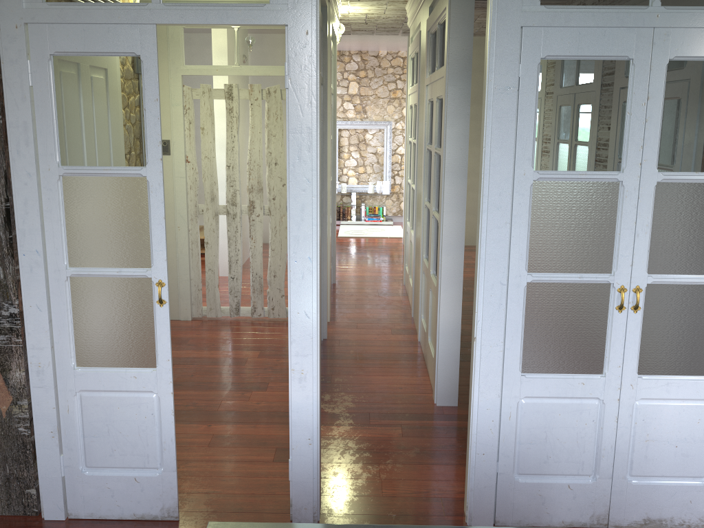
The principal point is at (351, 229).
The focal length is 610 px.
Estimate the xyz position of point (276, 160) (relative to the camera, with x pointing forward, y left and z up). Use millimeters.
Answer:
(5343, 661, 609)

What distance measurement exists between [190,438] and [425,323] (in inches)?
78.7

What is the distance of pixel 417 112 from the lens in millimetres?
5390

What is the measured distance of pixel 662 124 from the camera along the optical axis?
2.46m

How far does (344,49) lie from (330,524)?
30.9 feet

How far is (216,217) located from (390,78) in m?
6.05

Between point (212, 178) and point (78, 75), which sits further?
point (212, 178)

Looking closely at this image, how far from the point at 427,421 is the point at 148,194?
221 cm

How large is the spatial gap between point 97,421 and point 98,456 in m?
0.17

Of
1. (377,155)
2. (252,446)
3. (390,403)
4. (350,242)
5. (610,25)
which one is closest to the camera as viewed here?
(610,25)

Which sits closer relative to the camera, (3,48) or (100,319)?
(3,48)

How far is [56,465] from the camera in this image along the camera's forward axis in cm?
273

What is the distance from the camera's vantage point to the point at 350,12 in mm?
6751

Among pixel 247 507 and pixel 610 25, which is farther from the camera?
pixel 247 507

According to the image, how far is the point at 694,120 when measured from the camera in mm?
2452

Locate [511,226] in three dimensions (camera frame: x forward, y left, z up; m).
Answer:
(2.53, -0.66, 0.01)

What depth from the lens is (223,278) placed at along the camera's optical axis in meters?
7.03

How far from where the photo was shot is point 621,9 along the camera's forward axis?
7.76 ft

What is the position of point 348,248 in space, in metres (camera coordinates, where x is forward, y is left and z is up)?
(8.75, 0.05, -0.27)

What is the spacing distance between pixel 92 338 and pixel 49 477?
689 mm

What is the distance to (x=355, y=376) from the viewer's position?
4.38m

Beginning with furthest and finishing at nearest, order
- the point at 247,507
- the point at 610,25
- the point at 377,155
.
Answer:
the point at 377,155, the point at 247,507, the point at 610,25

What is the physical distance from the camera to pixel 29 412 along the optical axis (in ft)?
8.96
